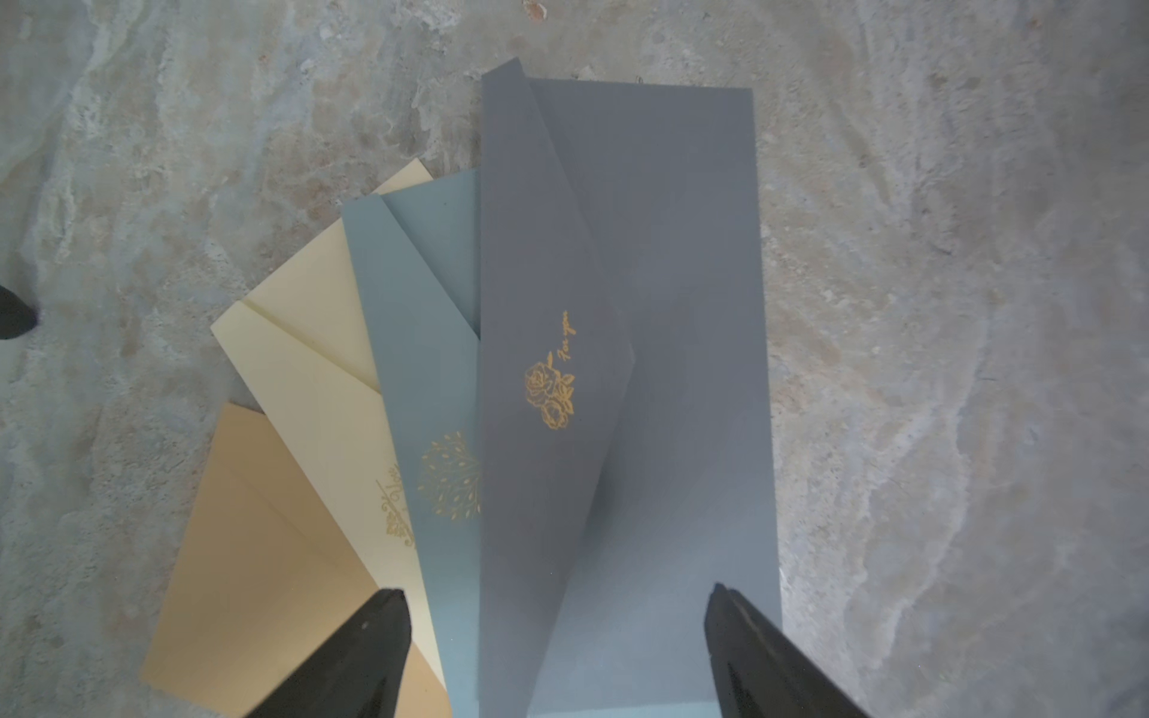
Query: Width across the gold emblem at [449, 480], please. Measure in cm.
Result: ~2.3 centimeters
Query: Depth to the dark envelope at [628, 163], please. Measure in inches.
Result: ~6.2 inches
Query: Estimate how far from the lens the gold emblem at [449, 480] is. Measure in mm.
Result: ~151 millimeters
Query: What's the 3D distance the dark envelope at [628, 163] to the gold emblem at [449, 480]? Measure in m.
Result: ~0.133 meters
